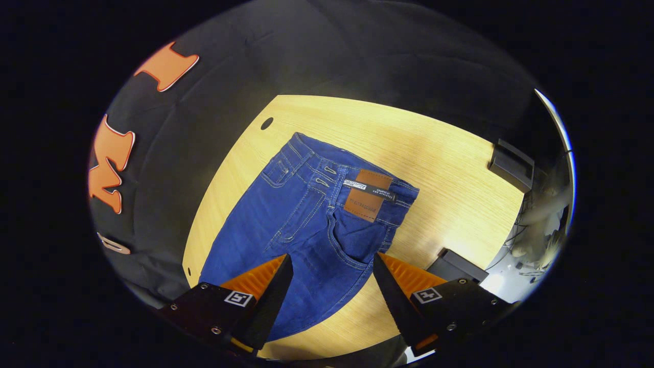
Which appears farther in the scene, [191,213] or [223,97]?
[191,213]

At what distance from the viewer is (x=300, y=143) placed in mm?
314

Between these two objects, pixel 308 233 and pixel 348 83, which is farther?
pixel 348 83

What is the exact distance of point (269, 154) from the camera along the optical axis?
1.180ft

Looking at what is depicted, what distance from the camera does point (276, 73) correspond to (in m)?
0.42

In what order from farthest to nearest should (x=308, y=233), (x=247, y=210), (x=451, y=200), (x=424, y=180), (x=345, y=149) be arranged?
(x=247, y=210) → (x=345, y=149) → (x=308, y=233) → (x=424, y=180) → (x=451, y=200)

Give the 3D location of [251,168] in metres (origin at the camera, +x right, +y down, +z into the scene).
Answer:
(-0.191, -0.054, 0.372)

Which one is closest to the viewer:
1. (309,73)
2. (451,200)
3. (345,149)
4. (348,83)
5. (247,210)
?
(451,200)

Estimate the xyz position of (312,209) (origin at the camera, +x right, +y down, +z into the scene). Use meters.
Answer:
(-0.023, 0.034, 0.230)

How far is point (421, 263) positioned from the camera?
0.15m

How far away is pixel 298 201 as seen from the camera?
25.3cm

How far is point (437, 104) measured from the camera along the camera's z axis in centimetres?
50.2

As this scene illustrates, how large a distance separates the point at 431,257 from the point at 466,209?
3.08 inches

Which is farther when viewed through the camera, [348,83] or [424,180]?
[348,83]

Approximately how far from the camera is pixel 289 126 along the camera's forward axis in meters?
0.37

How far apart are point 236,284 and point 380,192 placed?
160 mm

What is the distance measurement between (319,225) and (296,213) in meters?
0.05

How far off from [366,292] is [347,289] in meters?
0.03

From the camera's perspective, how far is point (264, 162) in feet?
1.16

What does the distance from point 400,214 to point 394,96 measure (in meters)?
0.72

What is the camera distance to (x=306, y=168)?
27.3 cm

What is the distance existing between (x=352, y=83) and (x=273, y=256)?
0.72m

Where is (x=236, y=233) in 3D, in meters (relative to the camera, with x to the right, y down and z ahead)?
(-0.201, 0.114, 0.304)
